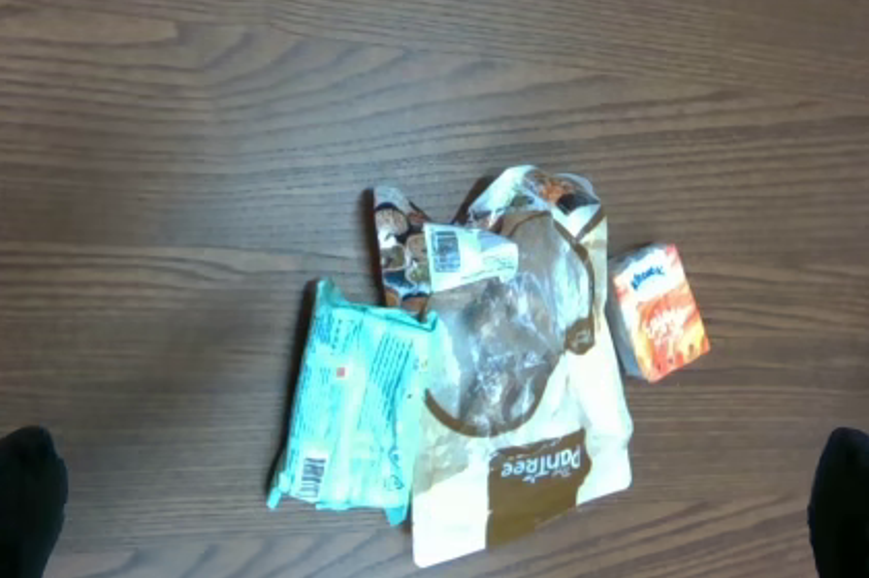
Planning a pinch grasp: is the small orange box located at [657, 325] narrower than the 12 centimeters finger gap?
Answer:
Yep
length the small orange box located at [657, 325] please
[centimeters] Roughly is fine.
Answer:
Looks like 8 centimeters.
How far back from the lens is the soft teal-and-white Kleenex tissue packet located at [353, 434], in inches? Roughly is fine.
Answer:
Roughly 14 inches from the viewpoint.
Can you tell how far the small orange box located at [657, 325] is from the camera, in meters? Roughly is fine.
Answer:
I'd say 0.41 meters.
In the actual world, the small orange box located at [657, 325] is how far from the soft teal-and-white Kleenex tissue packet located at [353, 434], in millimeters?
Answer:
Roughly 197 millimeters in a straight line.
